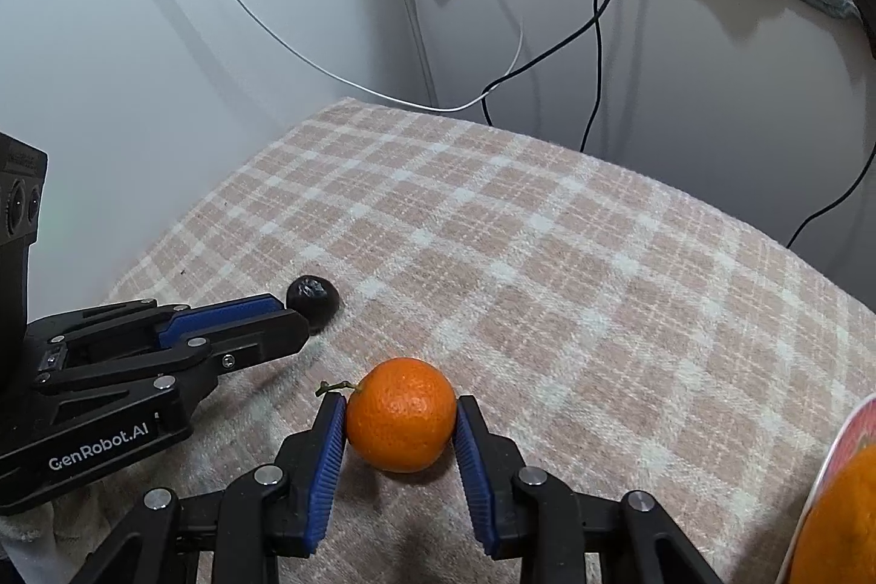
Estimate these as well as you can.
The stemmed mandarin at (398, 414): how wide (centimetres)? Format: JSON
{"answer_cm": 3.3}
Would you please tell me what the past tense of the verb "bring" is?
The past tense of "bring" is "brought".
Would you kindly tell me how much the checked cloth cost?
Sorry, the photo can't show that.
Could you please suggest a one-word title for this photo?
Grasp
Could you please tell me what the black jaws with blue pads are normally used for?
They are normally used for gripping and holding objects.
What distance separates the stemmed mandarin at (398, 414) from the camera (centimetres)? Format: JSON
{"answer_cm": 10.2}
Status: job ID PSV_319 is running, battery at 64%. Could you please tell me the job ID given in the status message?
The job ID is PSV_319.
